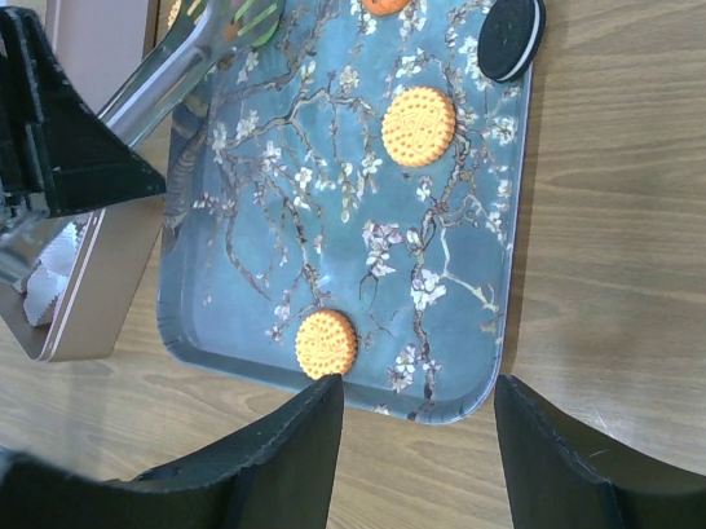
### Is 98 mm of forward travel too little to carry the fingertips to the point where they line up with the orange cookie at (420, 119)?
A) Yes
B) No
A

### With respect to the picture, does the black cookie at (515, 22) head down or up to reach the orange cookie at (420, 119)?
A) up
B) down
B

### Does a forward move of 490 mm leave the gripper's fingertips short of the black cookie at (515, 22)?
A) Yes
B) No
B

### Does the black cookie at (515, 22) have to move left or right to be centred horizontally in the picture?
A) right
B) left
B

